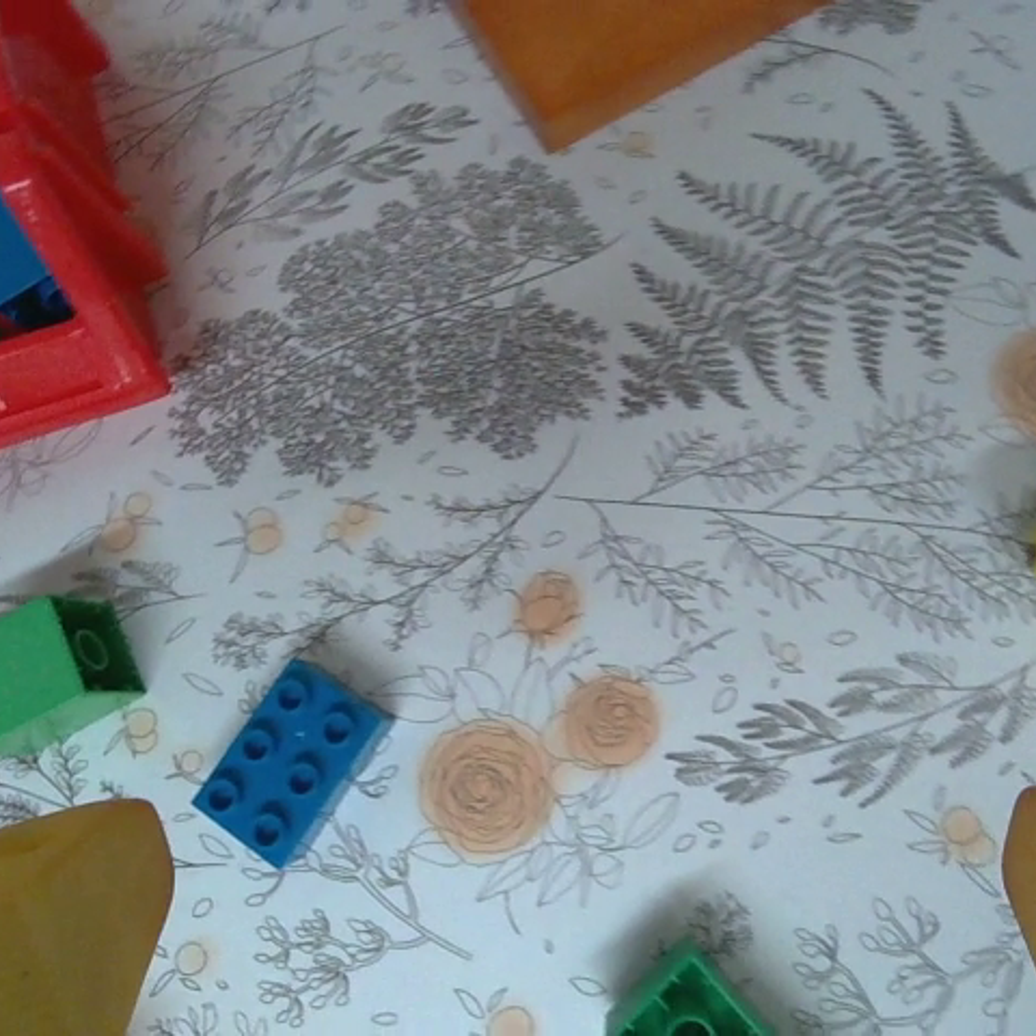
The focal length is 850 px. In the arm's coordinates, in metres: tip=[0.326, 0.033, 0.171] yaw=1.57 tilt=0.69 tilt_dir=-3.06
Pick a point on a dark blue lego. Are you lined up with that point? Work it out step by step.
Dark blue lego: at (285, 771)
Spot straight below the gripper: (621, 775)
Error right in the image: about -0.090 m
Error up in the image: about 0.004 m
Image right, in the arm's axes = (cos(yaw), sin(yaw)) = (cos(1.57), sin(1.57)) = (0.001, 1.000)
Image up, in the arm's axes = (-sin(yaw), cos(yaw)) = (-1.000, 0.001)
Move = error right * image right + error up * image up = -0.090 * (0.001, 1.000) + 0.004 * (-1.000, 0.001) = (-0.004, -0.090) m
New position = tip + move = (0.326, 0.033) + (-0.004, -0.090) = (0.322, -0.057) m
Length of the move = sqrt((-0.004)^2 + (-0.090)^2) = 0.090 m
Lined up (within 0.02 m)? 0.090 >= 0.02, so no
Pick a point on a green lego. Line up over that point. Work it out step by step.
Green lego: at (42, 670)
Spot straight below the gripper: (621, 775)
Error right in the image: about -0.156 m
Error up in the image: about 0.032 m
Image right, in the arm's axes = (cos(yaw), sin(yaw)) = (cos(1.57), sin(1.57)) = (0.001, 1.000)
Image up, in the arm's axes = (-sin(yaw), cos(yaw)) = (-1.000, 0.001)
Move = error right * image right + error up * image up = -0.156 * (0.001, 1.000) + 0.032 * (-1.000, 0.001) = (-0.032, -0.156) m
New position = tip + move = (0.326, 0.033) + (-0.032, -0.156) = (0.294, -0.123) m
Length of the move = sqrt((-0.032)^2 + (-0.156)^2) = 0.159 m
Lined up to begin with (within 0.02 m)? 0.159 >= 0.02, so no
